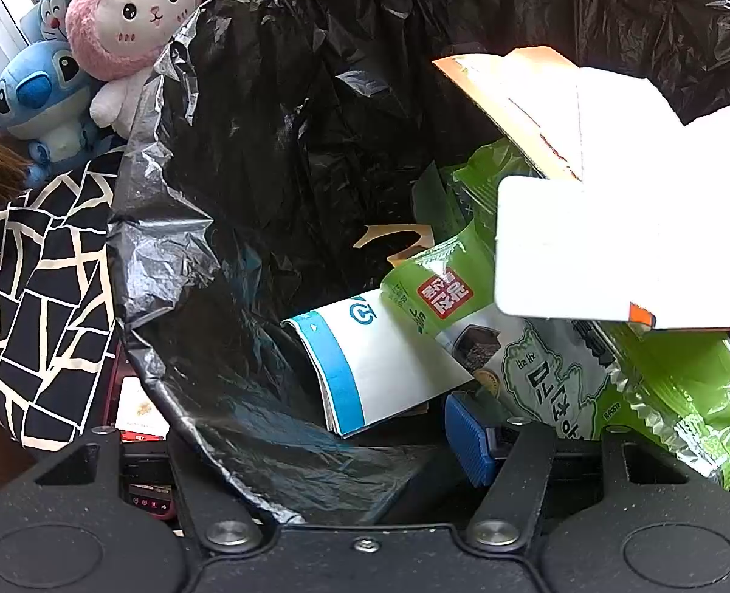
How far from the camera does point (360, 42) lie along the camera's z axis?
0.735ft

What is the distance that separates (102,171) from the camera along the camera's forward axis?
0.459 metres

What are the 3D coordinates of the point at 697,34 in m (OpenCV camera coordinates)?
(0.158, -0.124, 0.145)

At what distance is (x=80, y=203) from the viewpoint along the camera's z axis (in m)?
0.440

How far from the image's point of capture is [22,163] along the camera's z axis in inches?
16.18

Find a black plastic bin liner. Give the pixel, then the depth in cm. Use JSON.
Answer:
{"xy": [271, 164], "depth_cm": 22.6}

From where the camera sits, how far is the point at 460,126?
25.6 centimetres

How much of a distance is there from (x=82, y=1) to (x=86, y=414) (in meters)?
0.414

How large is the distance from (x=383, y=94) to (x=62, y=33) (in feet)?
1.554

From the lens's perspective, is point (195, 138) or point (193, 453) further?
point (195, 138)

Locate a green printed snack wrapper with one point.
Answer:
(672,395)

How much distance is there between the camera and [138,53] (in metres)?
0.392

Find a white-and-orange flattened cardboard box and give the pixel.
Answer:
[666,225]

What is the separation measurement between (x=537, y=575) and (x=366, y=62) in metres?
0.248

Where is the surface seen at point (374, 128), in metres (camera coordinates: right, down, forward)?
(0.006, -0.097, 0.252)

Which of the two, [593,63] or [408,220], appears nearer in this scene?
[593,63]

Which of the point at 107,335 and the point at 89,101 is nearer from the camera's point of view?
the point at 107,335

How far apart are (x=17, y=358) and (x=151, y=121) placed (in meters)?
0.394

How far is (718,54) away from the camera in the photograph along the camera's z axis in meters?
0.137

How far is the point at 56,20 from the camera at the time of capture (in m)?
0.396
